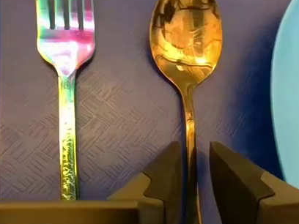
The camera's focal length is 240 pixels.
the spoon at x=186, y=28 ahead of fingertips along the tool axis - 1.0 inches
sideways and up-down TCP shift to the spoon at x=186, y=28 - 0.1 inches to the left; 2.1 inches up
fingertip-to-fork at x=66, y=87 displacement - 2.2 inches to the left; 1.2 inches up; 0.1 inches forward
